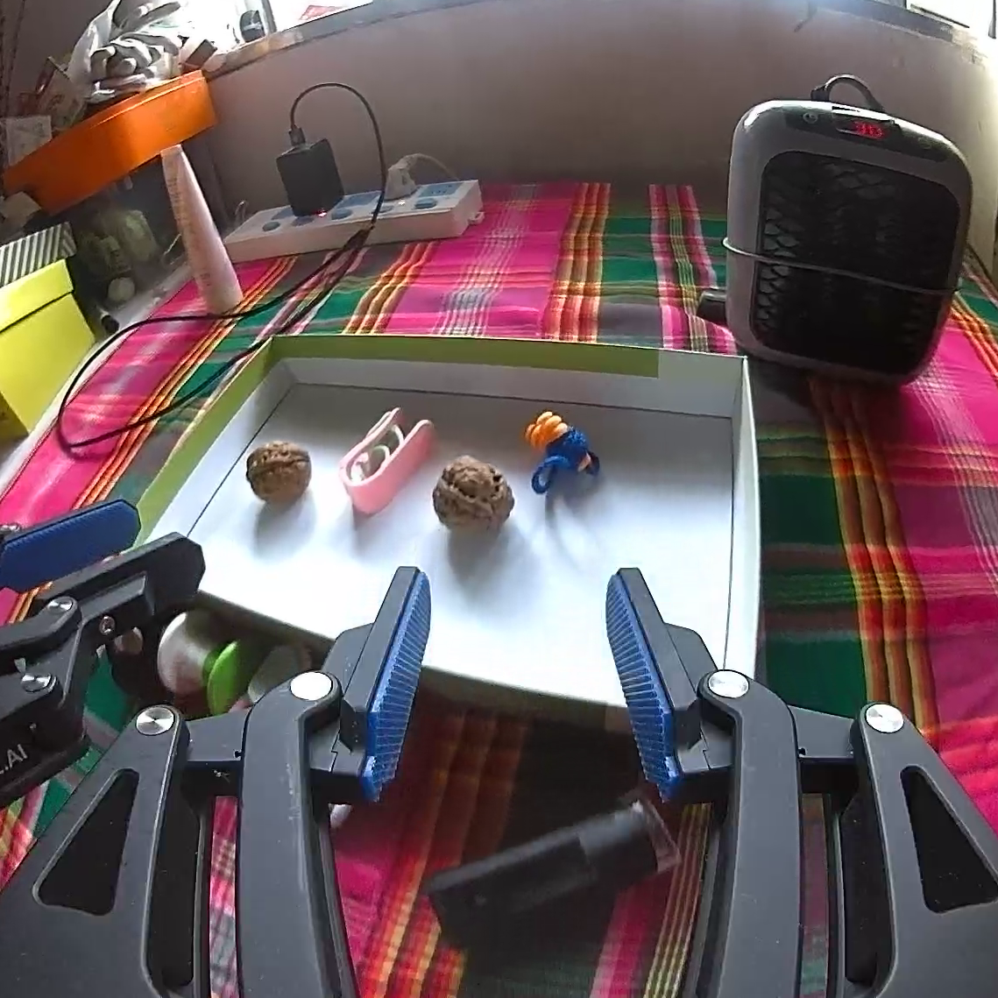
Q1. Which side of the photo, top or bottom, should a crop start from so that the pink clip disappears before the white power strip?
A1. bottom

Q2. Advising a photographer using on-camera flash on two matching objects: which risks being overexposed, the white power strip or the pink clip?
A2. the pink clip

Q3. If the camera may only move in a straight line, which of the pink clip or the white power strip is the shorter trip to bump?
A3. the pink clip

